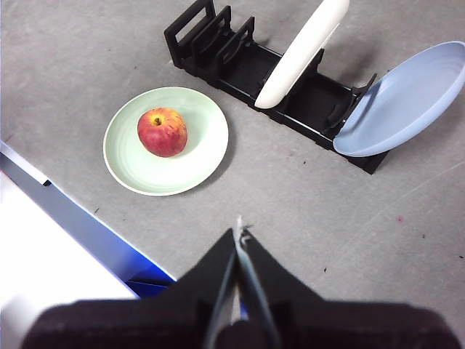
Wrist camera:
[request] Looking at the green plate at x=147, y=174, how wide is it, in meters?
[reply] approximately 0.195 meters
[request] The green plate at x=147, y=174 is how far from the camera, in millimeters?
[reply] approximately 515 millimeters
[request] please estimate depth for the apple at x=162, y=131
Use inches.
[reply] approximately 18.6 inches
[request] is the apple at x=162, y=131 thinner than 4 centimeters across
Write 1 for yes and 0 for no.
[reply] 0
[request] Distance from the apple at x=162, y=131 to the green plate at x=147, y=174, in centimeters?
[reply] approximately 8.2 centimeters
